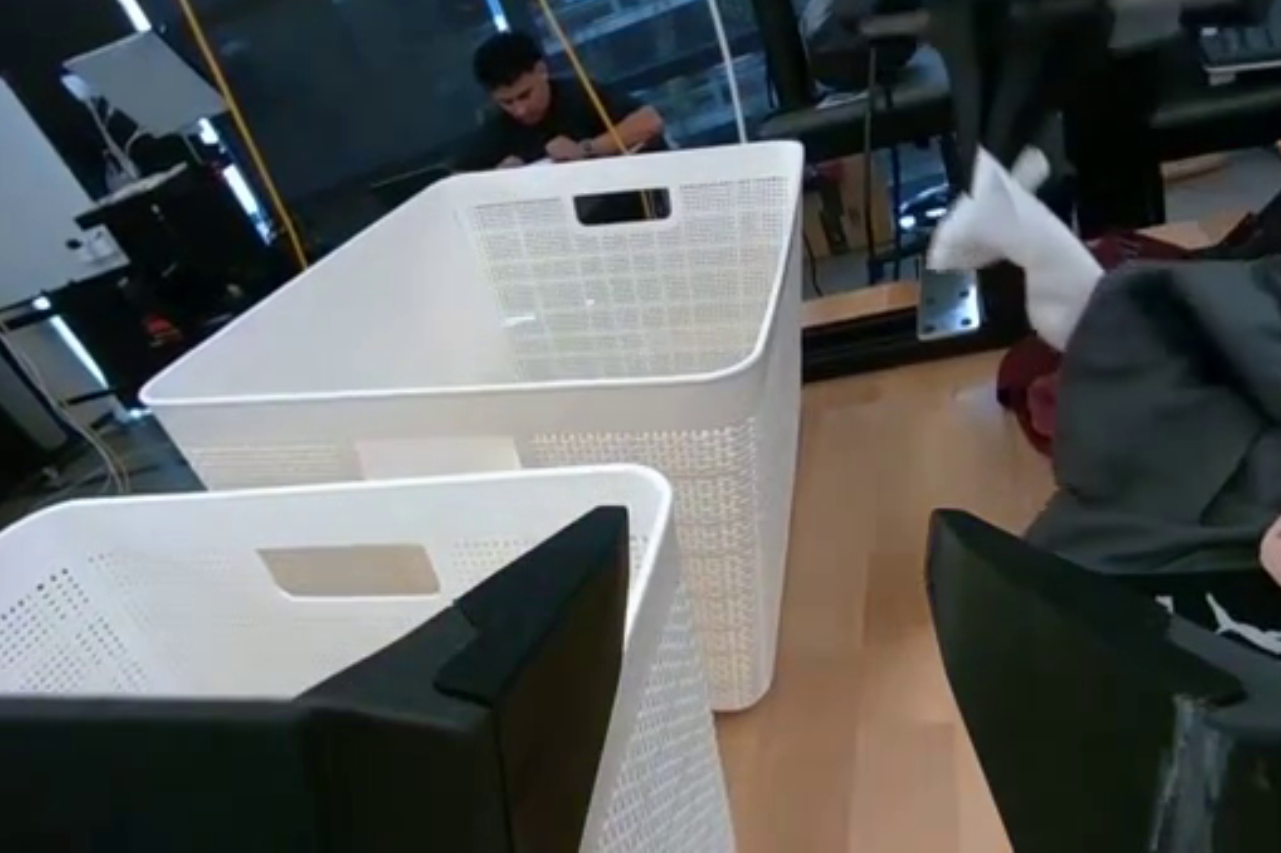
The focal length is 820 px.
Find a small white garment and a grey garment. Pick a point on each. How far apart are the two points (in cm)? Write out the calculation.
Small white garment: pixel (1002, 225), depth: about 38.2 cm
Grey garment: pixel (1254, 396), depth: about 38.6 cm
Gap in the image plane: about 14.7 cm
Depth gap = 38.6 - 38.2 = 0.4 cm
Distance = sqrt(gap in the image plane^2 + depth gap^2) = sqrt(14.7^2 + 0.4^2) = 14.7 cm
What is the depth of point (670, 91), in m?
3.243
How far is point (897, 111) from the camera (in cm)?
95.8
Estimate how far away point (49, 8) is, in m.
3.408
